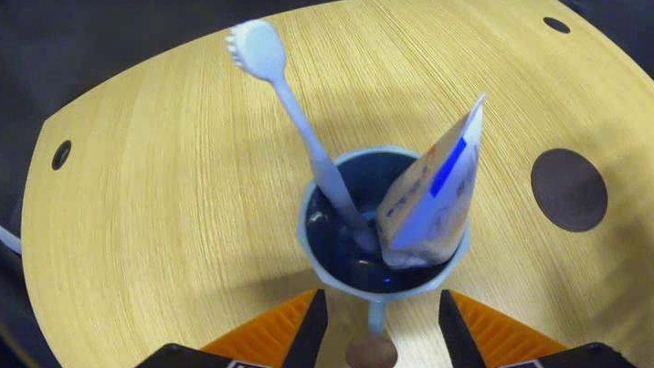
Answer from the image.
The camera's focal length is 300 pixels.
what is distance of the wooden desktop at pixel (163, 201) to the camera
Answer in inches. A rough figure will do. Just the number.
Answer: 10
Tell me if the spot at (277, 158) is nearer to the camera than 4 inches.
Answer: no
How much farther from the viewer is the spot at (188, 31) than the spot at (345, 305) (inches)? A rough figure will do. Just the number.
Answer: 5
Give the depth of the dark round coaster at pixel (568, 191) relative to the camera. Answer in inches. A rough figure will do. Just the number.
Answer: 8
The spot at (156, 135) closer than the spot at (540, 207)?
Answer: no
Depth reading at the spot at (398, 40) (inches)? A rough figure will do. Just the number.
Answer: 12
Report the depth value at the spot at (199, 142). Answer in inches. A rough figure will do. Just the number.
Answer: 10
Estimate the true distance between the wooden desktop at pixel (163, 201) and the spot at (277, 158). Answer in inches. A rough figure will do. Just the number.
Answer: 5
